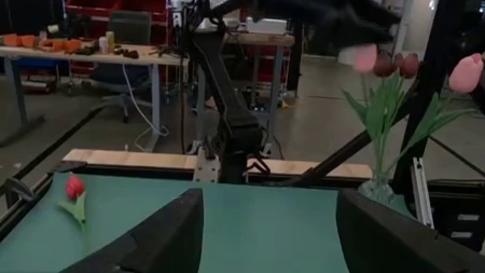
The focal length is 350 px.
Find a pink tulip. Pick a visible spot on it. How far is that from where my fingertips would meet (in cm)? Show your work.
Where the fingertips would meet: pixel (275, 207), depth ≈ 11.0 cm
Pink tulip: pixel (467, 73), depth ≈ 45.0 cm
Ahead = object depth - fingertip depth = 45.0 - 11.0 = 34.0 cm
Right of the fingertips ≈ 28.2 cm
Down from the fingertips ≈ -11.4 cm
Straight-line distance = √(ahead² + right² + down²) = √(34.0² + 28.2² + (-11.4)²) = 45.6 cm
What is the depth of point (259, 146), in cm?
72.3
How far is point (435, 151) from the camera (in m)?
3.467
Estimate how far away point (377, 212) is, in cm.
8.5
